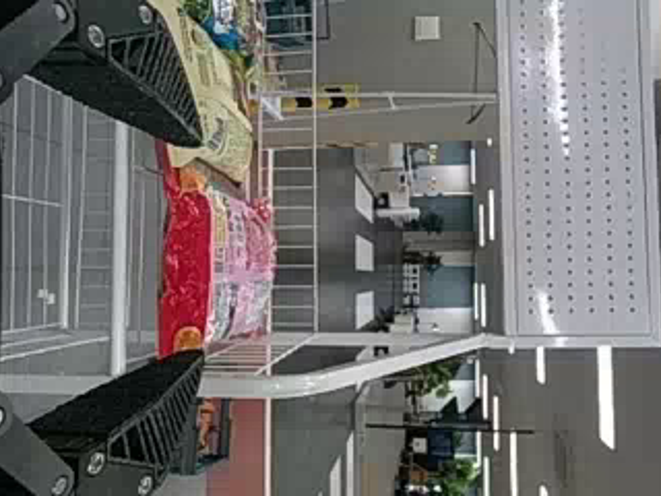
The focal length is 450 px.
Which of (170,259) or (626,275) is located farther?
(626,275)

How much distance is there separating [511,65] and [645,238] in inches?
11.09

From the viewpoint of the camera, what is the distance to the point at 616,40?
53.0 centimetres

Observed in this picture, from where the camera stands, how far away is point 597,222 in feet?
1.772

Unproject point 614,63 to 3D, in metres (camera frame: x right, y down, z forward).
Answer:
(0.360, -0.235, 0.530)

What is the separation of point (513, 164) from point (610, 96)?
150mm

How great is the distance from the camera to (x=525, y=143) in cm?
55.0

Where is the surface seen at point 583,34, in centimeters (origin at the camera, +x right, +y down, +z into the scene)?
(32.2, -27.3, 53.6)

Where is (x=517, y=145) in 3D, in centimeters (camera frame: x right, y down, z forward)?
(24.0, -13.1, 55.2)

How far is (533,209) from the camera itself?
55.0cm

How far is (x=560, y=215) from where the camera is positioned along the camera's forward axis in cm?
54.6

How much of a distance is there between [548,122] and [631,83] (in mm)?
116

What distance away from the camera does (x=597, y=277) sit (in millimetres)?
541

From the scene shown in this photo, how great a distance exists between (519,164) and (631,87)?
17.1 cm

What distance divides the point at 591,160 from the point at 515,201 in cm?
11.1

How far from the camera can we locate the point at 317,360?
3.934 meters

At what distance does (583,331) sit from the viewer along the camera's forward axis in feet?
1.777

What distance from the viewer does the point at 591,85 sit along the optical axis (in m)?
0.535

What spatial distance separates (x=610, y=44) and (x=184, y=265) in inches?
22.31
